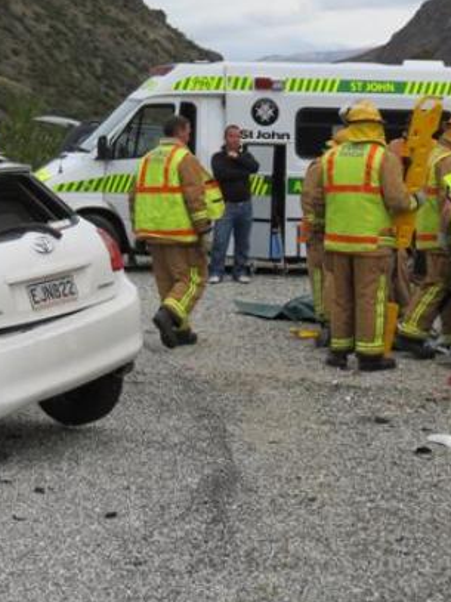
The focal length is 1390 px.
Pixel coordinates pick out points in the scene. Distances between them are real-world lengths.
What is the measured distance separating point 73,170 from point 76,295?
9559 mm

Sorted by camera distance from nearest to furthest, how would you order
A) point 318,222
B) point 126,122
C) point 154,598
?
point 154,598 < point 318,222 < point 126,122

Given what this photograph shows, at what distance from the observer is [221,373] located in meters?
9.68

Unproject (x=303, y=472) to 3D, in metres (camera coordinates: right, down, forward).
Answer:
(0.38, 0.83, 6.77)

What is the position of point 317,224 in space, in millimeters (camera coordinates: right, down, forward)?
(710, -596, 10784)

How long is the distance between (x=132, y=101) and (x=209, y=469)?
407 inches

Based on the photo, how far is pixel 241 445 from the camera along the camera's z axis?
24.0 ft

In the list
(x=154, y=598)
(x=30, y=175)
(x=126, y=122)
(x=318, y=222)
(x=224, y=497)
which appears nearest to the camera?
(x=154, y=598)

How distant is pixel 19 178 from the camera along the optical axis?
24.5 feet

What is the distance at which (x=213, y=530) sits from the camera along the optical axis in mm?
5713

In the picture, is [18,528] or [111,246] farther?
[111,246]

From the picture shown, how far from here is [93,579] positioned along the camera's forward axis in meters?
5.09

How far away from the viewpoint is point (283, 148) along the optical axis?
659 inches

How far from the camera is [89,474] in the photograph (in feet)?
22.0

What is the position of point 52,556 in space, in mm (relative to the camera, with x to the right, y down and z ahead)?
(-663, 980, 5360)

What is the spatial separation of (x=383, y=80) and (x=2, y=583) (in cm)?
1274

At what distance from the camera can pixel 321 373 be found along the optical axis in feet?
32.0

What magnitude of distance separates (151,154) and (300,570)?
6178mm

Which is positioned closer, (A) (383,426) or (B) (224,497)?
(B) (224,497)

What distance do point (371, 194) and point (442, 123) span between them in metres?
7.62

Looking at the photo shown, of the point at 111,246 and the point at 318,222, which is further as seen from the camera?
the point at 318,222

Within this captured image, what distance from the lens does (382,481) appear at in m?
6.61

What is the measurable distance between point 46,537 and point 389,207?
4.61 meters
